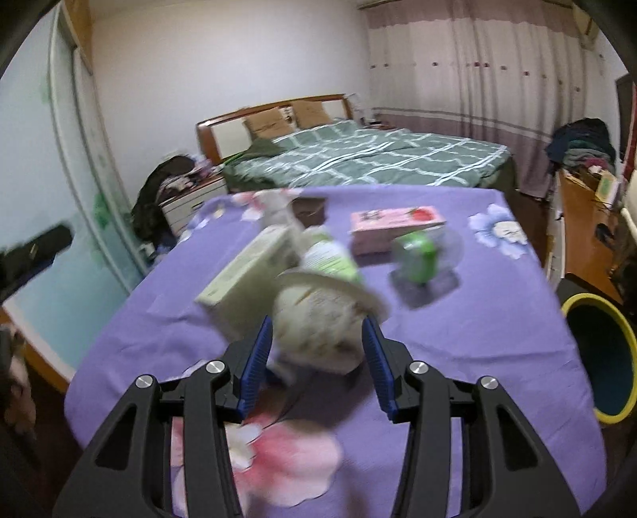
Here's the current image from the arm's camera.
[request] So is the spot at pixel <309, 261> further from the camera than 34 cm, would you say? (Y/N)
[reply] N
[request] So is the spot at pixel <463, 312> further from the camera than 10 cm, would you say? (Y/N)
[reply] Y
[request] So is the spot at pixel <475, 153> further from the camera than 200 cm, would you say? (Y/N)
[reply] N
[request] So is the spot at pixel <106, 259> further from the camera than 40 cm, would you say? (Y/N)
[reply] Y
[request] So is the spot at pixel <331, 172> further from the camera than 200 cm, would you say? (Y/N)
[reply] N
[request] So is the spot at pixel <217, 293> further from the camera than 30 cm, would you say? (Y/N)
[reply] N
